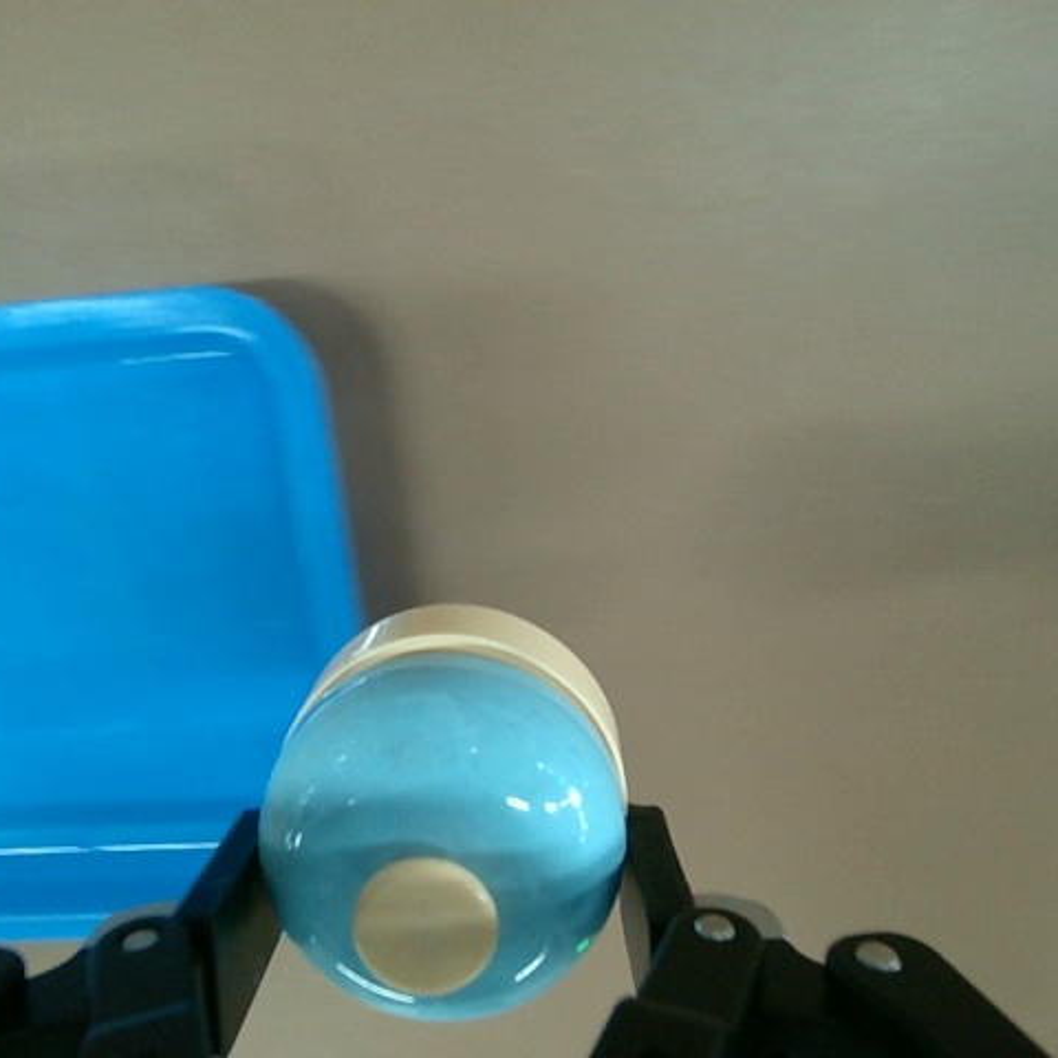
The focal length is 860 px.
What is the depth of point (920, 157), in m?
0.271
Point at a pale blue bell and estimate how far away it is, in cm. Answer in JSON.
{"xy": [444, 807], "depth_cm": 12.0}
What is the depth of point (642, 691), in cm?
34.2
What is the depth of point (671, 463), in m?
0.310
